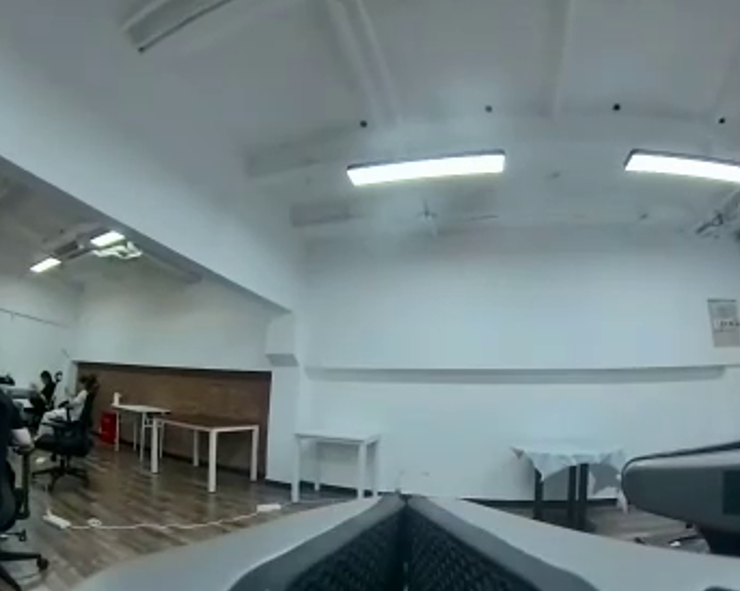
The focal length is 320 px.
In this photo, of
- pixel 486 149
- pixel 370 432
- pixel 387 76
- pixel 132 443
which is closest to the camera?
pixel 387 76

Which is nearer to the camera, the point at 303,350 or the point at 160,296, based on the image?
the point at 303,350

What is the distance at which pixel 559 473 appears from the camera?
2.872 meters

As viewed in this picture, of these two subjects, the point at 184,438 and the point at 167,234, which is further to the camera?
the point at 184,438

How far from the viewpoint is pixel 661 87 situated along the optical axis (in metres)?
1.944

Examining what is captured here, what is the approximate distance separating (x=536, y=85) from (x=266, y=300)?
346.1 cm

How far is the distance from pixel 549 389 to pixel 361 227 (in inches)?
118.56

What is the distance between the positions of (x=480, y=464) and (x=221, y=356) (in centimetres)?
390.6

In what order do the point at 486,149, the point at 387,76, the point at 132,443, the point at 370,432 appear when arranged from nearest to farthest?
the point at 387,76
the point at 486,149
the point at 370,432
the point at 132,443

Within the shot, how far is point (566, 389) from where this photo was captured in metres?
3.190

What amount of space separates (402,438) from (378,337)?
1261 millimetres

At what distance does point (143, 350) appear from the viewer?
521.4cm

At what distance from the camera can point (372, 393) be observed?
151.68 inches

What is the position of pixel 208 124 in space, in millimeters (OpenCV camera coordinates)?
(-1577, -1683, 2897)

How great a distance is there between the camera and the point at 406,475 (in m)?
3.473

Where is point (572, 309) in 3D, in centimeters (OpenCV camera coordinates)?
(233.6, 12.3, 335.5)

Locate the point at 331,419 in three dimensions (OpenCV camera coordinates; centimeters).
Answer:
(-50.8, 155.7, 392.0)

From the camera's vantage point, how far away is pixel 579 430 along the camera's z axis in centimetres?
302.1

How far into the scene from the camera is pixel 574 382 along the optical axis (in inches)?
125.18

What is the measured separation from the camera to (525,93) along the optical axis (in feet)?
8.051

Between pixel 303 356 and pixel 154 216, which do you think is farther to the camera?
pixel 303 356

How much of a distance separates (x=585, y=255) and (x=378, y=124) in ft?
9.166

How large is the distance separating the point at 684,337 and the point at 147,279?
8.407 m
